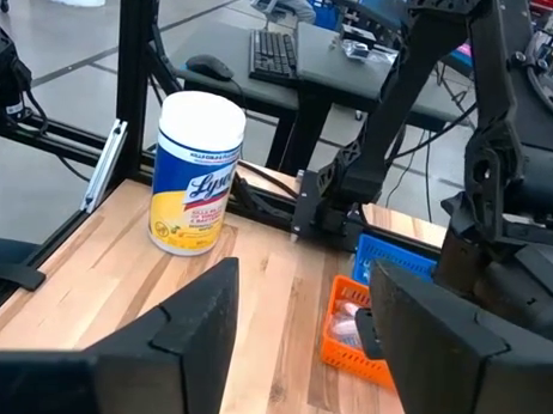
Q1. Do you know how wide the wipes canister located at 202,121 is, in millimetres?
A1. 96 mm

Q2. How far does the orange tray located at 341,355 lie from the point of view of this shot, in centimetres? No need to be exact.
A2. 46 cm

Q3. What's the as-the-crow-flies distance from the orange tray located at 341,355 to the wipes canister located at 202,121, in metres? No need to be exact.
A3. 0.32 m

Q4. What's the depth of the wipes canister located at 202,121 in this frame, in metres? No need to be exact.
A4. 0.46 m

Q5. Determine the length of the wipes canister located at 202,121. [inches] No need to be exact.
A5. 9 in

